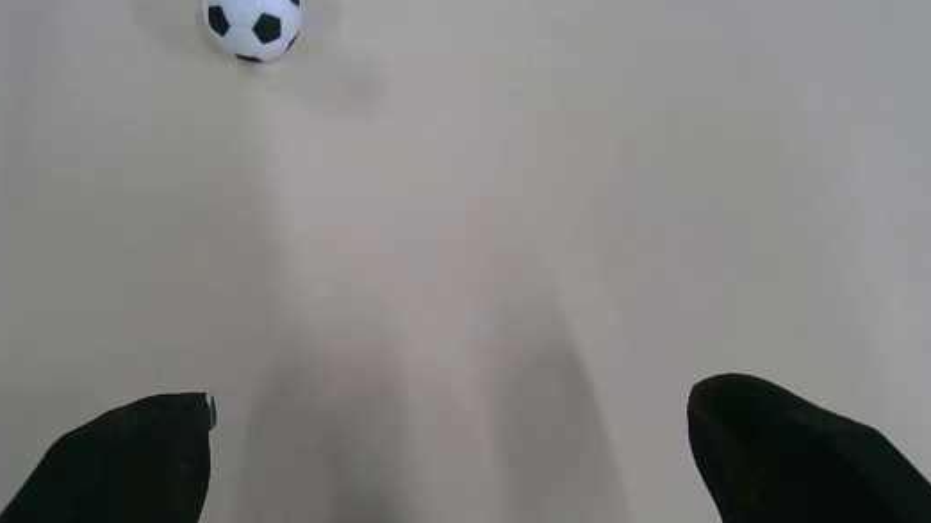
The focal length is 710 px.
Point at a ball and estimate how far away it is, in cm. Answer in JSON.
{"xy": [250, 9], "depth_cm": 15.0}
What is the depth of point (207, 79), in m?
0.16
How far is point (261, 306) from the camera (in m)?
0.14
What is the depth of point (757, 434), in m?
0.08
